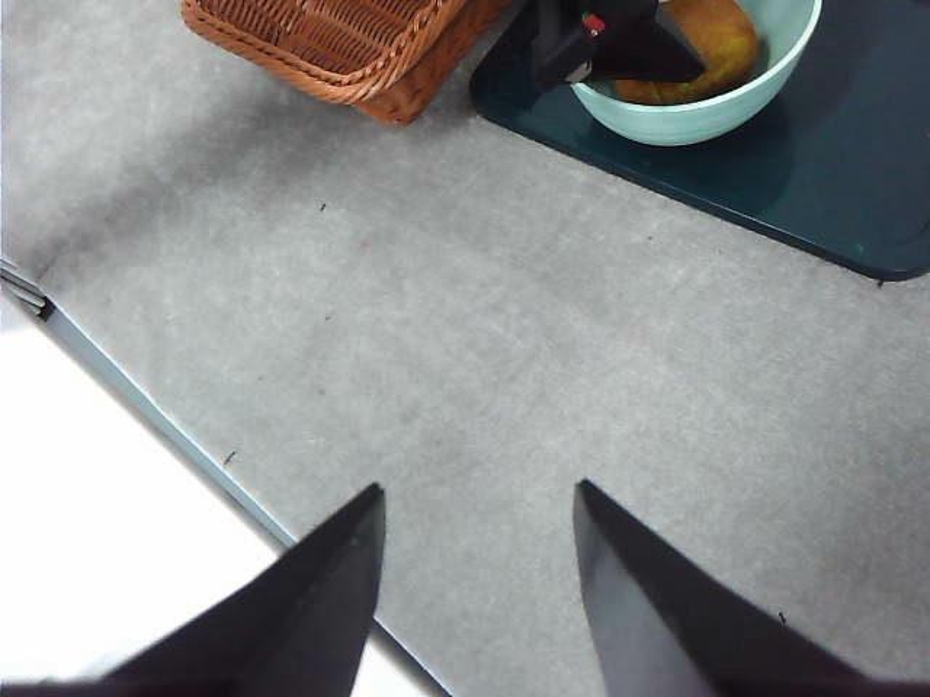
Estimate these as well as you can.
In the gripper's forward direction, the gap from the tips to the teal bowl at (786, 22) measures 24.1 cm.
To be level with the dark tray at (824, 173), the gripper must still advance 21.8 cm.
Measured left/right from the fingertips, the teal bowl sits 14.6 cm right.
